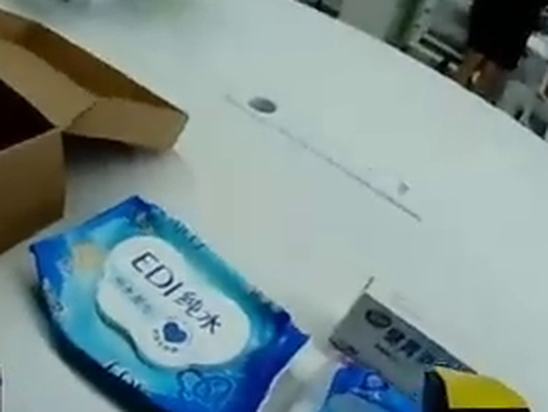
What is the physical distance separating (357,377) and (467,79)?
9.169ft

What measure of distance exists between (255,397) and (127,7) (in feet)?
2.44

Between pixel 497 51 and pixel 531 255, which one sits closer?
pixel 531 255

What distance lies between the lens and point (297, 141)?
0.52 metres

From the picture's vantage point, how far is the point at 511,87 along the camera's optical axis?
2.45 meters

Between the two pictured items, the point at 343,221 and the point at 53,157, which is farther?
the point at 343,221

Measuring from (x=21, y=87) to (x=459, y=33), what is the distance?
3.08 m

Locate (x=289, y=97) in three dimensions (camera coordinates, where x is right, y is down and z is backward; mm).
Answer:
(24, -157, -599)

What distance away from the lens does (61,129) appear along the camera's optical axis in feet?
0.88

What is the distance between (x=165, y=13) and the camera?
28.97 inches

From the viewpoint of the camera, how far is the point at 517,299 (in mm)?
422

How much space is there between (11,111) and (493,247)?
0.54m

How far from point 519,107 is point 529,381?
258.2cm

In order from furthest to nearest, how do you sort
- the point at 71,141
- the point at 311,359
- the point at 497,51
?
the point at 497,51 > the point at 71,141 > the point at 311,359

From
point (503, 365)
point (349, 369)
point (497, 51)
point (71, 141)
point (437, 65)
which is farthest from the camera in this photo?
point (437, 65)

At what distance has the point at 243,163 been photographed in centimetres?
45.0

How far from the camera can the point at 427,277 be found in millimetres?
406

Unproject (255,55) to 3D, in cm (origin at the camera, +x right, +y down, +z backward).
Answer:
(-2.8, -25.5, -68.6)

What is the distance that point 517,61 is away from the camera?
2.36m

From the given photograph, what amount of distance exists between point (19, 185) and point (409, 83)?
75.9cm

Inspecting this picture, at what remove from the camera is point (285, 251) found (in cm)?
37.6

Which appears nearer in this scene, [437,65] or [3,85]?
[3,85]

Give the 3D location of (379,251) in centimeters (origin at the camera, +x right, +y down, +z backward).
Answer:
(10.5, 4.5, -41.4)
